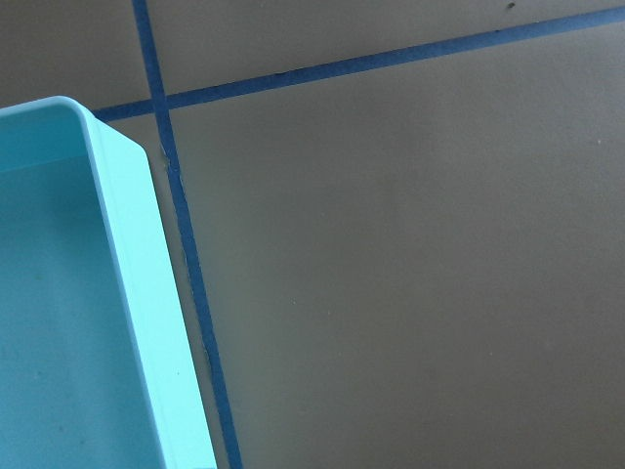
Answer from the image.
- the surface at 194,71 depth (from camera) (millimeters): 328
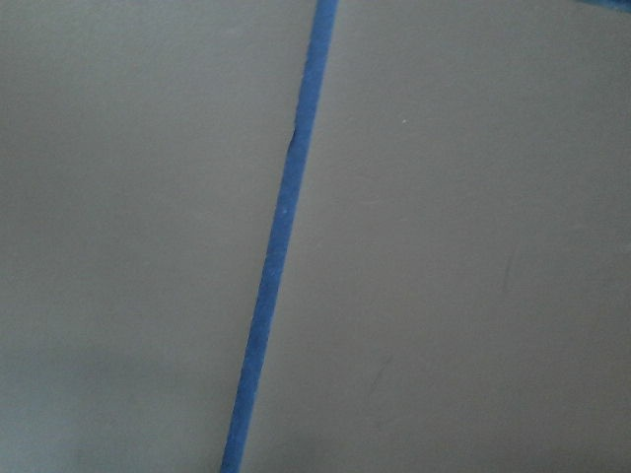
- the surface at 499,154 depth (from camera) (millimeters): 213
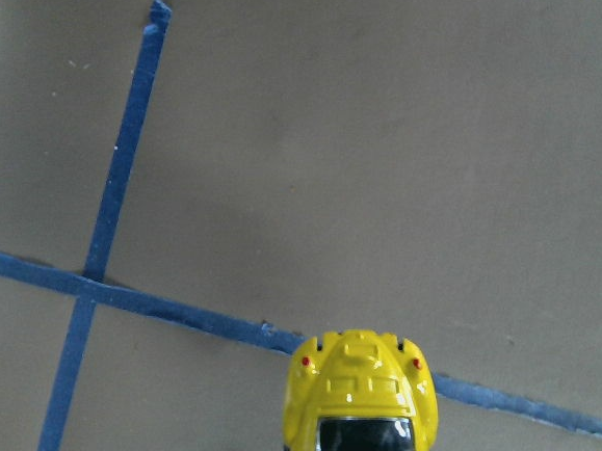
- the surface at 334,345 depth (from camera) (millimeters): 143
